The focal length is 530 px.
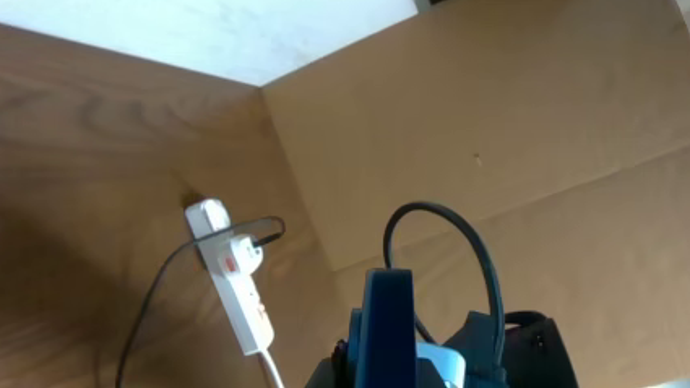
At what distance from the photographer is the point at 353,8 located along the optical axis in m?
0.834

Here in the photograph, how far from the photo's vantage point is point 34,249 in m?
0.454

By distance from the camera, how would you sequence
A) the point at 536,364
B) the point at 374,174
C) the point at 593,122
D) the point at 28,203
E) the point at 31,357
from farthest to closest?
the point at 374,174 → the point at 593,122 → the point at 28,203 → the point at 31,357 → the point at 536,364

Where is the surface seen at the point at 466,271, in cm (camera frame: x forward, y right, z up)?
(100.1, 23.5, -15.0)

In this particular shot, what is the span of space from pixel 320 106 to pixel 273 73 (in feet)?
0.358

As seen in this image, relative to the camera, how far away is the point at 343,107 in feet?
3.399

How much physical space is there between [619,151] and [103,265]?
825 mm

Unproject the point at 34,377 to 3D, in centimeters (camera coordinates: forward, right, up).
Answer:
(41.0, -23.4, -13.9)

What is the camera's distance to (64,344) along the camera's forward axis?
446mm

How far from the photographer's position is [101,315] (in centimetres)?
49.4

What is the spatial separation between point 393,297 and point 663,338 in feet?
3.431

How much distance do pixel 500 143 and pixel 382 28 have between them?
0.310 metres

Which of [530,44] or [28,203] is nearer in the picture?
[28,203]

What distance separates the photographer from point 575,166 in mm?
925

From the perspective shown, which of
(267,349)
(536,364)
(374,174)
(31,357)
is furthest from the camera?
(374,174)

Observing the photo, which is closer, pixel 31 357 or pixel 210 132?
pixel 31 357

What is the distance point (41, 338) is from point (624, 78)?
2.993ft

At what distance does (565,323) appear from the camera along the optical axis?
0.961m

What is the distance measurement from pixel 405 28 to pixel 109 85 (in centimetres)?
55.2

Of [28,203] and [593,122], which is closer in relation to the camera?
[28,203]

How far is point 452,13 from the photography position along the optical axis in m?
0.957

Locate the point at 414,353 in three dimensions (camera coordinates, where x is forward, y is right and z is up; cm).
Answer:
(7.4, 1.0, -2.2)

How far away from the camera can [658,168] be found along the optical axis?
2.910ft
